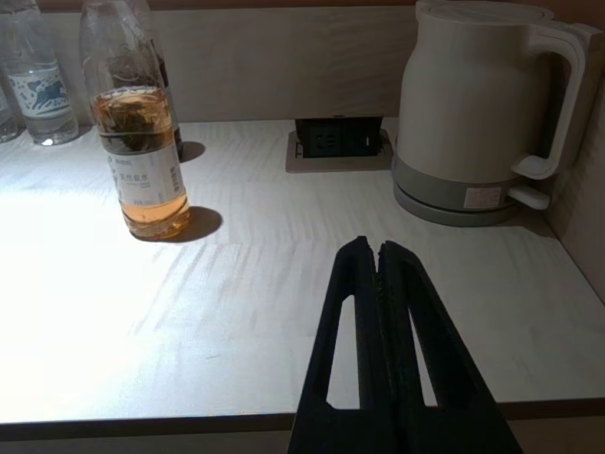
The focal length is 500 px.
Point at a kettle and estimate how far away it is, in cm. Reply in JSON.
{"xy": [466, 167], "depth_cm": 46.1}
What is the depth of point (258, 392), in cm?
33.8
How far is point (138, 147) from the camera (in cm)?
43.0
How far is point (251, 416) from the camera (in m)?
0.324
